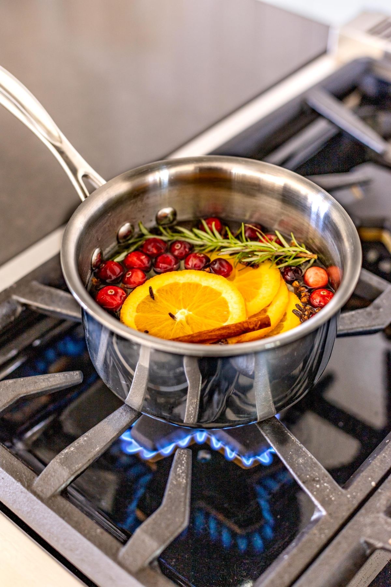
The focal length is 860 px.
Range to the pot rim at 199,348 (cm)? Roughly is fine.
about 46 cm
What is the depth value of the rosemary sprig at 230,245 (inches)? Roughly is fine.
about 23 in
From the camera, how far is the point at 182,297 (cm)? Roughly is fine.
about 54 cm
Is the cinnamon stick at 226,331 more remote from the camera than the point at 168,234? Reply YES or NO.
NO
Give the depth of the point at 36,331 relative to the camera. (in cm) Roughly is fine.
about 61 cm
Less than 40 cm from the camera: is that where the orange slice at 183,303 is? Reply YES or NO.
NO
